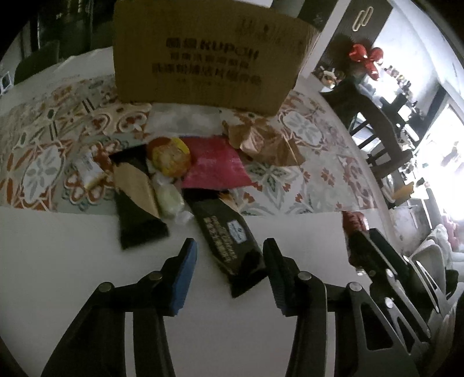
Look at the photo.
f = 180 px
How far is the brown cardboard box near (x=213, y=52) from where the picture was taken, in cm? 15cm.
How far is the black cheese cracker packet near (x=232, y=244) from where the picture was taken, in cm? 13cm.
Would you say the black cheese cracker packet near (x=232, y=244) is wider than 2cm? yes
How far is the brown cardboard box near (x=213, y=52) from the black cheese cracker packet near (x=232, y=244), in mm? I'd say 194mm.
